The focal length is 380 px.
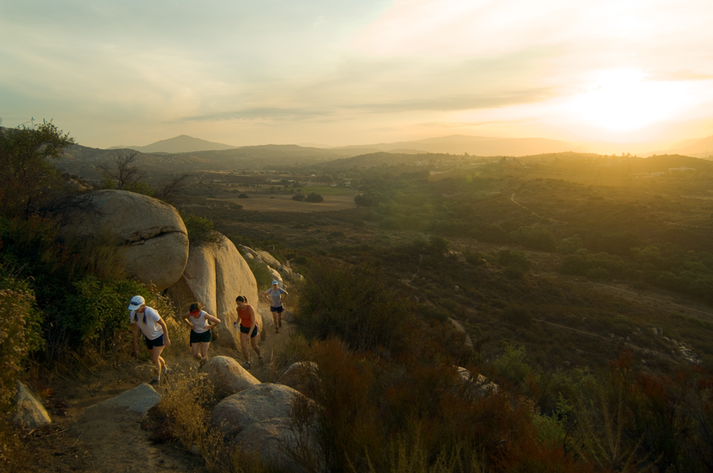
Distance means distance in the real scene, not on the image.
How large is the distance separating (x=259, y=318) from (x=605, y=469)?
908cm

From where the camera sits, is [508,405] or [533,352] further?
[533,352]

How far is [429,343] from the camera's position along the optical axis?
984 cm

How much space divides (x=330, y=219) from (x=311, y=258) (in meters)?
28.3

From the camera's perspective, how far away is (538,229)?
44.8 metres

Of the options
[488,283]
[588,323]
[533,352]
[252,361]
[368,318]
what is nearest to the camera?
[252,361]

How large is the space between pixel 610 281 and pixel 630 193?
3030 centimetres

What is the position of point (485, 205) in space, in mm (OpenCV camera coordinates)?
(20403, -4917, 59531)

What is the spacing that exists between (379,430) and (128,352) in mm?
4994

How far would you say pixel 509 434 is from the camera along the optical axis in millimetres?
3775

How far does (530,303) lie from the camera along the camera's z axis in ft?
83.5

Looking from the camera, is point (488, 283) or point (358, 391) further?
point (488, 283)

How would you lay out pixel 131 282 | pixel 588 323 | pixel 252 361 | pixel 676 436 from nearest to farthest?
pixel 676 436
pixel 131 282
pixel 252 361
pixel 588 323

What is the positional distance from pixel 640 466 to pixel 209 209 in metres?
56.9

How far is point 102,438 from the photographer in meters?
4.38

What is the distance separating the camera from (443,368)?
16.2 ft

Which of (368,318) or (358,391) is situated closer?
(358,391)

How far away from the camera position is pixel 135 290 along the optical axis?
6.73 metres

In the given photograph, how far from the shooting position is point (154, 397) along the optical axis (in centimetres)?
512

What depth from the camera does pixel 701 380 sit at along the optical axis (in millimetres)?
4551

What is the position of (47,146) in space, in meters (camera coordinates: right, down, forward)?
(-7.94, -2.32, 9.65)

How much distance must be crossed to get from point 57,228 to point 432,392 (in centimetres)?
723

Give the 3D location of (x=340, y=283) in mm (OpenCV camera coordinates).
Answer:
(-483, 1428, 11312)
